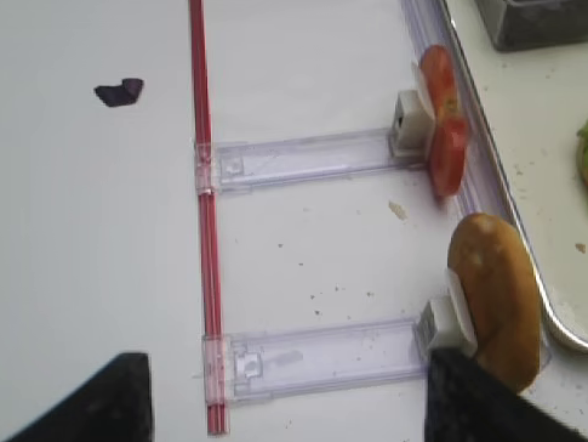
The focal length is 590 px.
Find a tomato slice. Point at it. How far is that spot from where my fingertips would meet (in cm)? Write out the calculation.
Where the fingertips would meet: pixel (290, 391), depth: about 12.1 cm
Tomato slice: pixel (451, 134), depth: about 33.9 cm
Ahead = object depth - fingertip depth = 33.9 - 12.1 = 21.8 cm
Right of the fingertips: about 9.4 cm
Down from the fingertips: about -9.6 cm
Distance = sqrt(ahead^2 + right^2 + down^2) = sqrt(21.8^2 + 9.4^2 + (-9.6)^2) = 25.6 cm
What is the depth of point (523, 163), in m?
0.39
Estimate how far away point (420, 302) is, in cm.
35.0
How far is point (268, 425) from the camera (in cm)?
32.2
